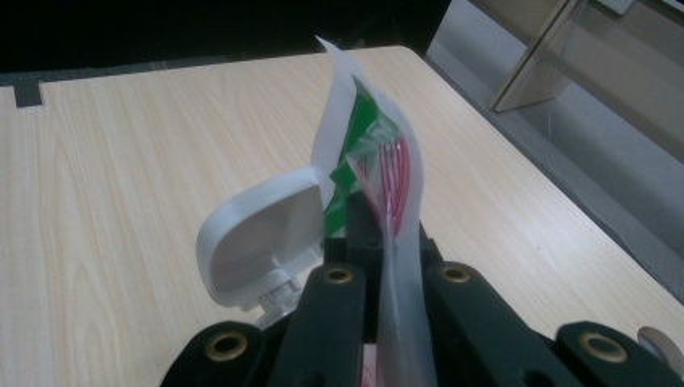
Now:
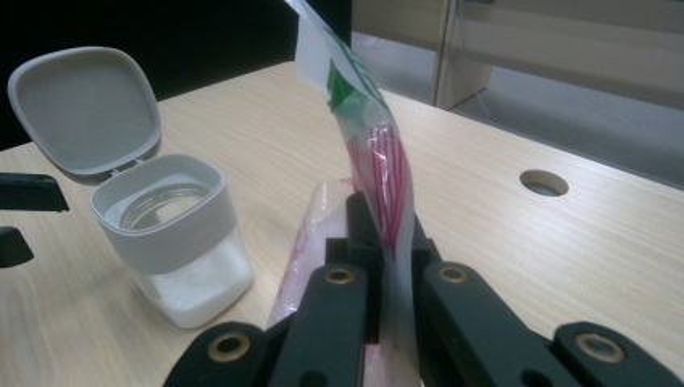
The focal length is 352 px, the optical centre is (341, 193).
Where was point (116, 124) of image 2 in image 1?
[288, 245]
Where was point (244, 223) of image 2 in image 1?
hidden
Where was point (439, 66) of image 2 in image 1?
[524, 63]
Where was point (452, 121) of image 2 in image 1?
[572, 215]
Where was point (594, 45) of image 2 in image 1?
out of view
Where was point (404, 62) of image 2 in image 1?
[481, 34]
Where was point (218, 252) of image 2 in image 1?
out of view
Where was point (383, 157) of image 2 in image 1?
moved
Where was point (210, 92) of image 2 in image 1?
[312, 64]
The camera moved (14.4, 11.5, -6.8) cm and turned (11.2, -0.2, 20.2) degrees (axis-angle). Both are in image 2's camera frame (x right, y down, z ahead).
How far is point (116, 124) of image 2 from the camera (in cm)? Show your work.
Match in image 1: (288, 245)
Lens distortion: small
Without the rotation = (288, 245) rotated by (-11.2, 0.2, -20.2) degrees = (321, 333)
Shift in y = 333 − 124 = 209 px
Pixels from centre = 333 − 193 = 140 px
Depth = (focal length × move down − pixels from centre × move ahead) ÷ shift = (352 × 11.5 − 140 × (-6.8)) ÷ 209 = (4048 − (-952)) ÷ 209 = 5000 ÷ 209 = 23.9 cm
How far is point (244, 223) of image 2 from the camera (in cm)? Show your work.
Match in image 1: hidden, so can't triangulate
Depth by eye ≈ 35.1 cm
